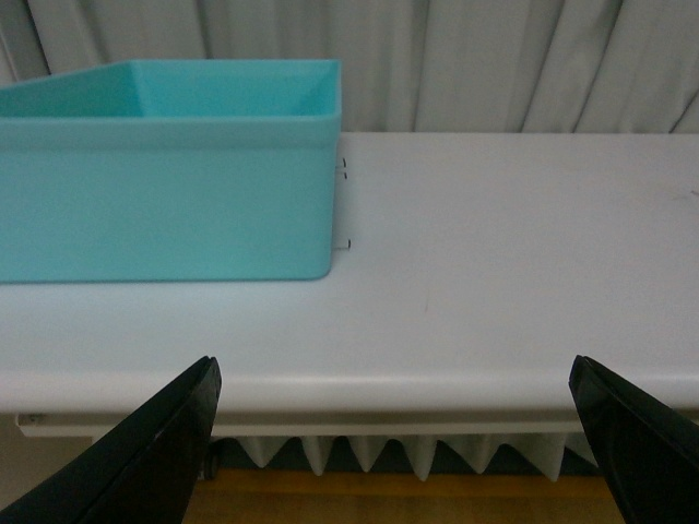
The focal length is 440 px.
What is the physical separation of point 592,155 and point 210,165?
21.32 inches

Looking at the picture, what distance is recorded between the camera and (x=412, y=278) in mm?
336

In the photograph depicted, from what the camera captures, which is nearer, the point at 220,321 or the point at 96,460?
the point at 96,460

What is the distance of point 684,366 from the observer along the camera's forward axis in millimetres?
269

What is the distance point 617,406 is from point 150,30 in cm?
64.7

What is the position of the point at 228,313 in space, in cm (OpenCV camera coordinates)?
(-8.1, 3.1, 29.5)

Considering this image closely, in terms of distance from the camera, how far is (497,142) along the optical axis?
634 millimetres

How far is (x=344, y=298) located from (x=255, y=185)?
0.10 meters

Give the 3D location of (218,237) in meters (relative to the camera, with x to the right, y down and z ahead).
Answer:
(-0.088, -0.021, 0.296)

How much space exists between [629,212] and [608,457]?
0.46 meters

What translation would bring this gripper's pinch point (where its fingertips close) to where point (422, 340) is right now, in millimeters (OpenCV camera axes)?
(38, 25, 178)

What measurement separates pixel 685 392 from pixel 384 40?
1.631ft

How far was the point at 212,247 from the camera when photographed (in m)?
0.30

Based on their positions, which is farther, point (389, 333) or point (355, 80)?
point (355, 80)

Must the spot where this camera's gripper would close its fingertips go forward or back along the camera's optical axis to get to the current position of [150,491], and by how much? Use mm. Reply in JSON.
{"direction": "back", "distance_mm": 30}

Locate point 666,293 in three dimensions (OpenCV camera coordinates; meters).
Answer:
(0.245, 0.019, 0.333)

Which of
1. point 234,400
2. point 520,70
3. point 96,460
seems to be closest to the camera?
point 96,460

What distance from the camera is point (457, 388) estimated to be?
253 mm

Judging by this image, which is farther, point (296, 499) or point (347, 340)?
point (296, 499)

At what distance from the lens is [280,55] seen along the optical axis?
0.57m

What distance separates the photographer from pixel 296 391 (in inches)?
9.84

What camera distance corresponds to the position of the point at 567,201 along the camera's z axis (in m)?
0.48

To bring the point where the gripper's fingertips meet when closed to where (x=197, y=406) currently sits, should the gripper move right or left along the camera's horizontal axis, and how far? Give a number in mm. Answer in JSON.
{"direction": "left", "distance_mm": 39}

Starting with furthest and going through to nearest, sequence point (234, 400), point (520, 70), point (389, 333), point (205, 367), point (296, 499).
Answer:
point (296, 499), point (520, 70), point (389, 333), point (234, 400), point (205, 367)

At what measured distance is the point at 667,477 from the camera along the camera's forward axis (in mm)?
73

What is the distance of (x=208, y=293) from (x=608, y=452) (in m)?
0.27

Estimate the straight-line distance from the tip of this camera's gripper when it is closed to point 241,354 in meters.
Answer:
0.18
